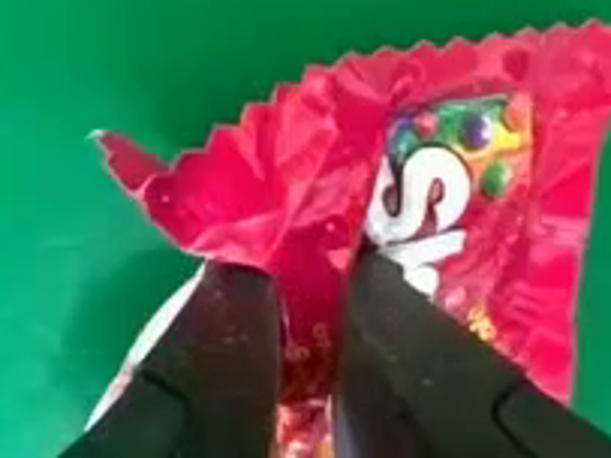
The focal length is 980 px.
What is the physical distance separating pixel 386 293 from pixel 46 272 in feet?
0.15

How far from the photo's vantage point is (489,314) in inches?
4.92

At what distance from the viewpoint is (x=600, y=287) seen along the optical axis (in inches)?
5.32

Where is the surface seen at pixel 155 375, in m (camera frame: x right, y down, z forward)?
(-0.012, 0.011, 0.077)

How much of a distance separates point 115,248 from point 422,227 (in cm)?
3.7

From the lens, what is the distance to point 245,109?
0.11 meters

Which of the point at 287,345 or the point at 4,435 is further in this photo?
the point at 4,435

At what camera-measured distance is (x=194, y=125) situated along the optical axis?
112mm

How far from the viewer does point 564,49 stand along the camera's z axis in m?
0.11

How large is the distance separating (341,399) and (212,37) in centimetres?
4.2

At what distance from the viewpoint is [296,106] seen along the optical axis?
10.6 cm

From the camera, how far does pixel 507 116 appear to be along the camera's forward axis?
0.372 ft

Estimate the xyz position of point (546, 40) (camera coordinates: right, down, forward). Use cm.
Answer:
(2.7, -2.1, 11.1)

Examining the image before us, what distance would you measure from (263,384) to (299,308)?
0.78 inches

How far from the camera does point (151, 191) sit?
0.11 meters

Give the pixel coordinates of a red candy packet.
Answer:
(431, 191)

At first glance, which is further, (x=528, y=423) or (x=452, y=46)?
(x=452, y=46)

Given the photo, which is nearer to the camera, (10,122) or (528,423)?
(528,423)
